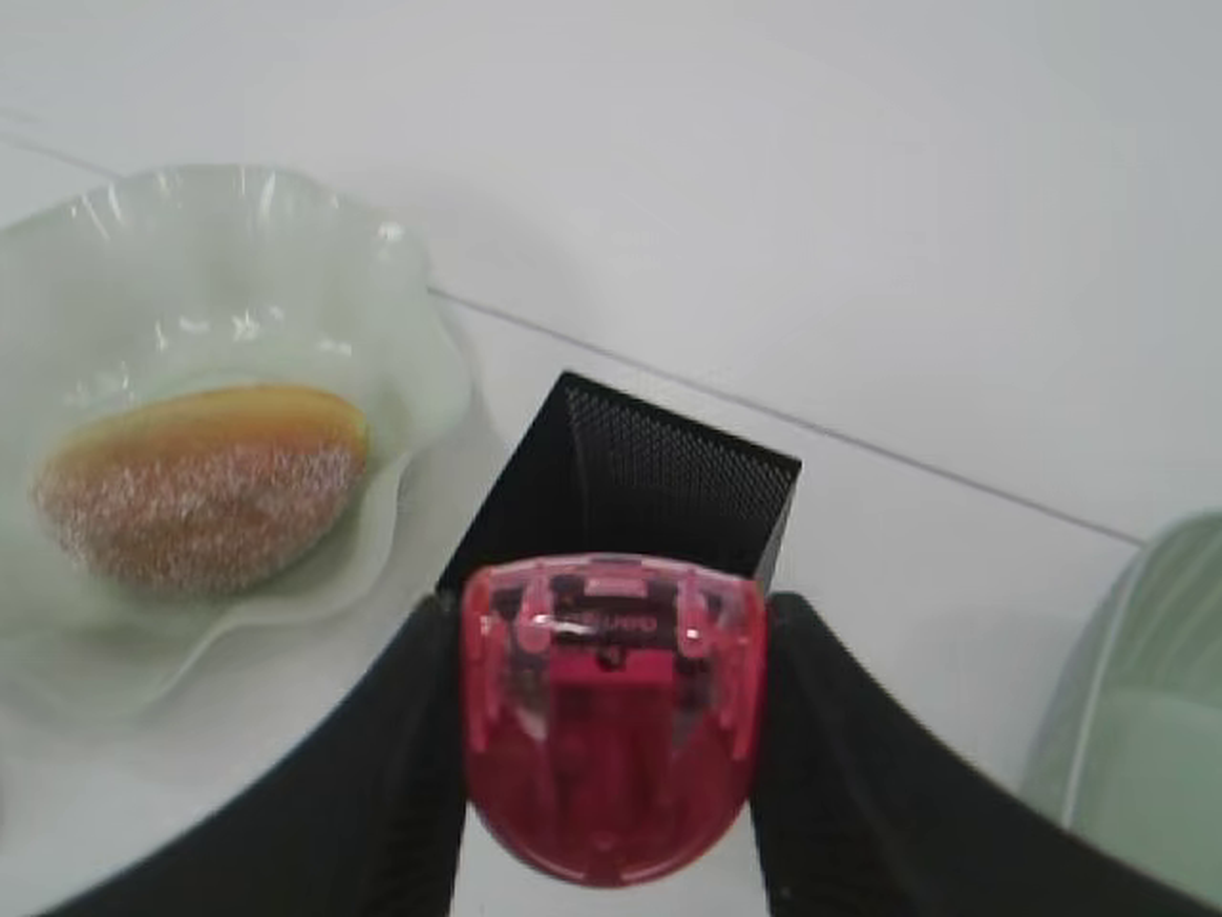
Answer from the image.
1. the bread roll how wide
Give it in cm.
6.9 cm
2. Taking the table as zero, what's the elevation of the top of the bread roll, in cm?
6.3 cm
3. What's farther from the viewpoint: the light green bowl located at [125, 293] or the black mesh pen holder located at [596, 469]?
The light green bowl
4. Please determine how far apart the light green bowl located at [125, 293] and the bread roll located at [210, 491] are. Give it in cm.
14.1 cm
